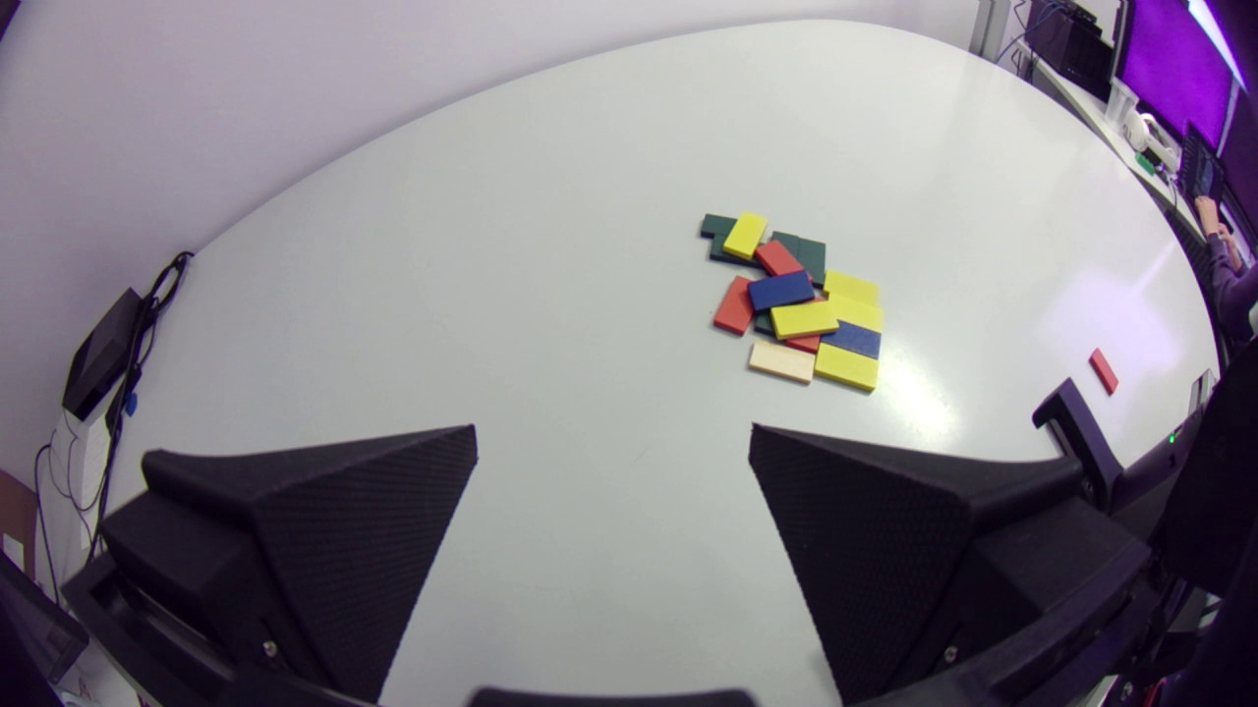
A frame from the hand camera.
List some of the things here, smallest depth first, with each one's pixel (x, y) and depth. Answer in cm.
- yellow block: [857, 370], 24.2 cm
- blue block: [849, 337], 25.5 cm
- yellow block: [766, 355], 25.8 cm
- yellow block: [816, 316], 26.1 cm
- yellow block: [845, 309], 26.7 cm
- blue block: [795, 287], 26.9 cm
- yellow block: [865, 292], 27.4 cm
- red block: [734, 313], 27.7 cm
- red block: [773, 255], 29.3 cm
- dark green block: [811, 254], 29.7 cm
- yellow block: [748, 230], 30.9 cm
- dark green block: [712, 225], 32.4 cm

